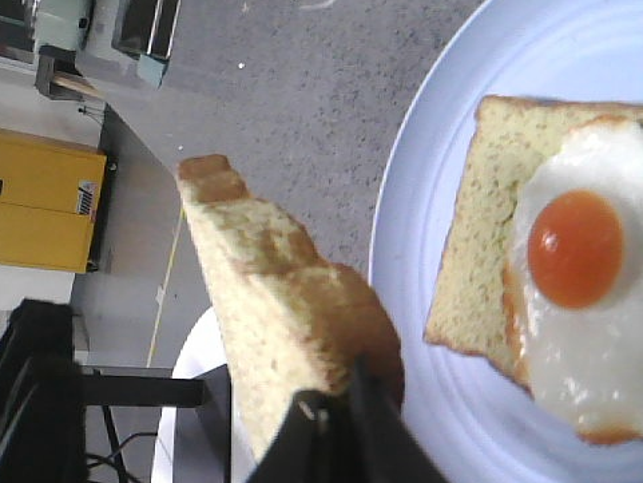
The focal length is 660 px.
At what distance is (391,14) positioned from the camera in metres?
0.426

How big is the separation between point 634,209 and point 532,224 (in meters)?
0.042

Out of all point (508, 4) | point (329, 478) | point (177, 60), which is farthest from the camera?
point (177, 60)

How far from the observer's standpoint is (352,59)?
0.461 meters

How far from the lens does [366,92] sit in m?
0.436

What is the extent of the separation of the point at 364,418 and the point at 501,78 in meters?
0.244

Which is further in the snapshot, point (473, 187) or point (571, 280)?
point (473, 187)

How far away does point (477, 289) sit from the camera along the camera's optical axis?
0.279 meters

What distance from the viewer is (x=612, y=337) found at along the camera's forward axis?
0.689 ft

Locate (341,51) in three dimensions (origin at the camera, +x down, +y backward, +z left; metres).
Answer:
(-0.136, -0.477, -0.014)

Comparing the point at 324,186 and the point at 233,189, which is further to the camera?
the point at 324,186

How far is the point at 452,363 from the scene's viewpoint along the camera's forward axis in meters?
0.310

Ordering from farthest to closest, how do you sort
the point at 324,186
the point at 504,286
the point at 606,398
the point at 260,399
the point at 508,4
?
the point at 324,186
the point at 508,4
the point at 504,286
the point at 606,398
the point at 260,399

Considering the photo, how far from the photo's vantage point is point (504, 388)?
28.4cm

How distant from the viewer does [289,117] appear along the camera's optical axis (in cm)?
54.0

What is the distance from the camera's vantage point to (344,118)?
0.458 metres

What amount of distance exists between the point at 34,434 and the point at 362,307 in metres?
0.228

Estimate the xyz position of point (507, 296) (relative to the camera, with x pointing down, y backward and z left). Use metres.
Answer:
(0.022, -0.258, -0.073)

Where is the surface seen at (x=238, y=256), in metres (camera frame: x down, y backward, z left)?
(0.003, -0.136, 0.017)

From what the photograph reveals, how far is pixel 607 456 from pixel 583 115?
125 mm

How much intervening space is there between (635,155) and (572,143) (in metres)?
0.027

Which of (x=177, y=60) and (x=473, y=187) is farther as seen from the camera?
(x=177, y=60)

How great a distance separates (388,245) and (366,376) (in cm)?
23.3
